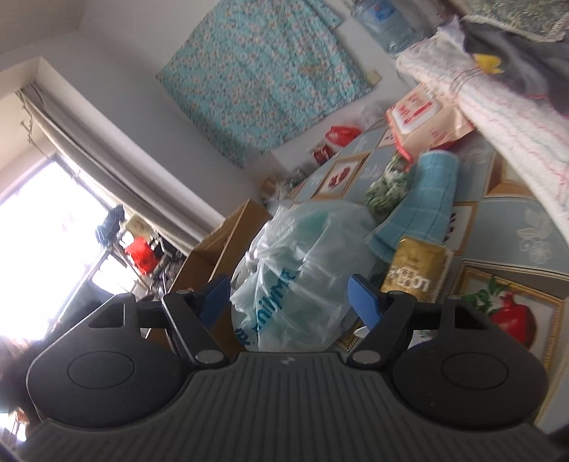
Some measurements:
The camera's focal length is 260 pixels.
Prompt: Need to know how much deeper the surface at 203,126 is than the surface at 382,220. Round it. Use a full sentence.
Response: How much farther the surface at 203,126 is than the surface at 382,220 from the camera: 1.7 m.

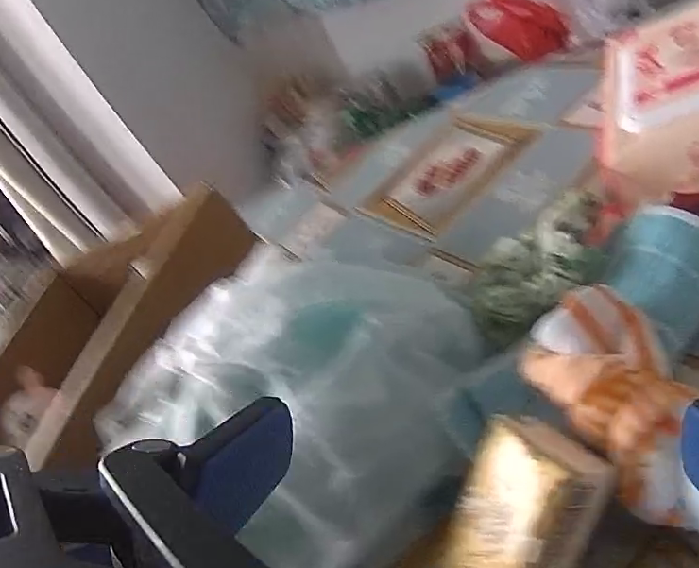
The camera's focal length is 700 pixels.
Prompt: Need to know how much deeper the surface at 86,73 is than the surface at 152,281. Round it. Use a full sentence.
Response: How much farther the surface at 86,73 is than the surface at 152,281 from the camera: 1.2 m.

